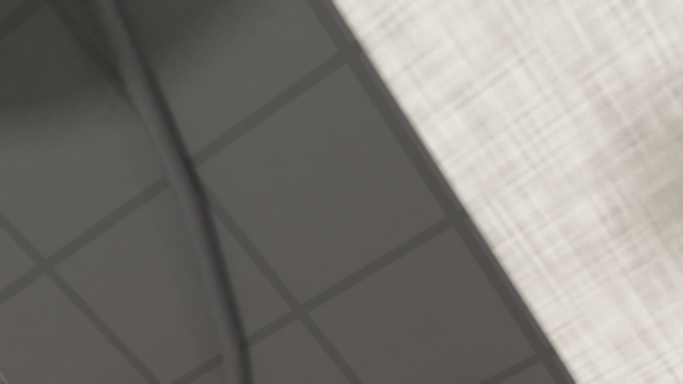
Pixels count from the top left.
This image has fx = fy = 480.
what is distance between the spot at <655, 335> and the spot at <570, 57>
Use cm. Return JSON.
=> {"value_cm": 7.0}
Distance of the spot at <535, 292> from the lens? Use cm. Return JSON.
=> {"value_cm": 11.1}
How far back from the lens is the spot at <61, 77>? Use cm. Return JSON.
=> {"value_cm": 9.6}
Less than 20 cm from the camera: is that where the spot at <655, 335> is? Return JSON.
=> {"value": true}
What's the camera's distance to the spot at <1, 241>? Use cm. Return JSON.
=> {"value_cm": 10.7}
